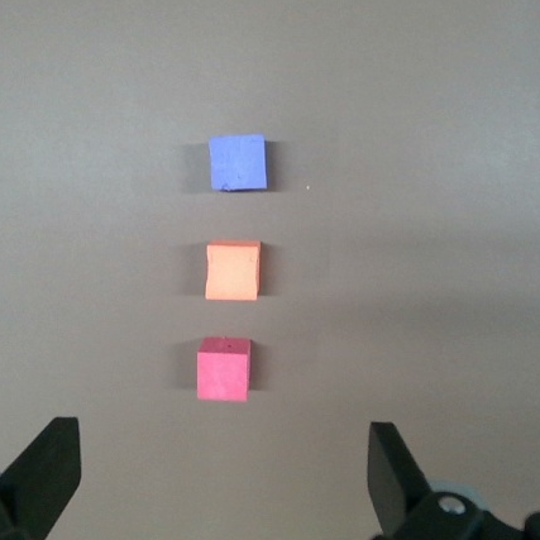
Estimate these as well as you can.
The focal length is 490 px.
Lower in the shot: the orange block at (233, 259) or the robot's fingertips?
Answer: the robot's fingertips
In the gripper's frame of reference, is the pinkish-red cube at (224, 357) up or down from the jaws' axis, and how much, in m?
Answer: 0.083m down
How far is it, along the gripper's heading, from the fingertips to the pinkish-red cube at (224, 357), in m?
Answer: approx. 0.408m
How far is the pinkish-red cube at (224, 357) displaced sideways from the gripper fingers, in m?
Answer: 0.027m left
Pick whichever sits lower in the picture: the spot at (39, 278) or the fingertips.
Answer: the fingertips
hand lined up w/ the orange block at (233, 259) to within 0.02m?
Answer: no
